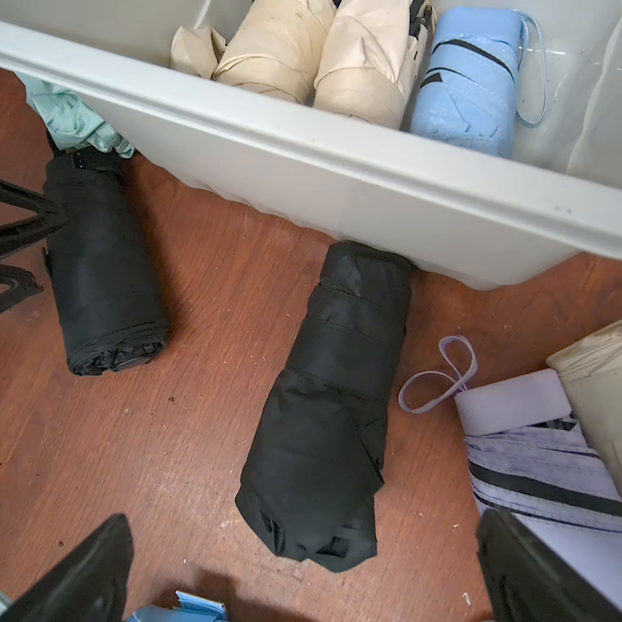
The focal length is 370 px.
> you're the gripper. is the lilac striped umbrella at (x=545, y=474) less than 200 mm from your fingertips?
yes
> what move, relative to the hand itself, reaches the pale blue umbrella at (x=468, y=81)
right: 91 mm, up: 112 mm, forward: 200 mm
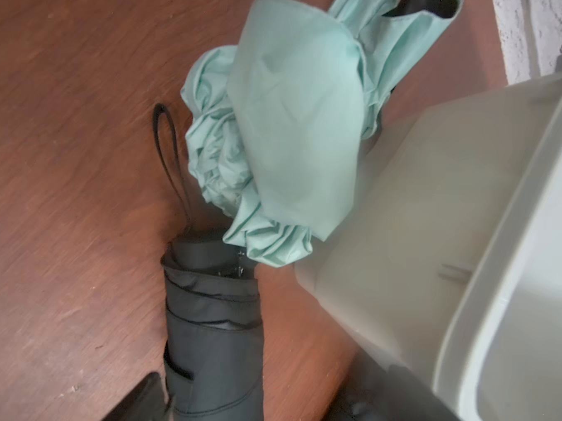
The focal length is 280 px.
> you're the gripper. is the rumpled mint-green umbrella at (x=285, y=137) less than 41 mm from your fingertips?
no
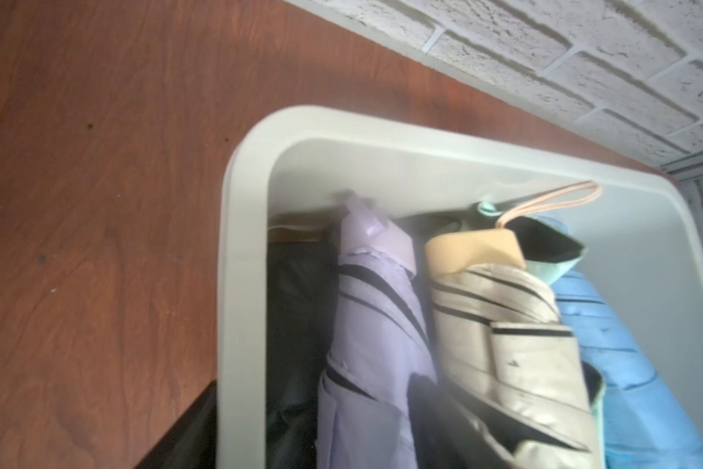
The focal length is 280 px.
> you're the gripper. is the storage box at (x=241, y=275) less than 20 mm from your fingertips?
no
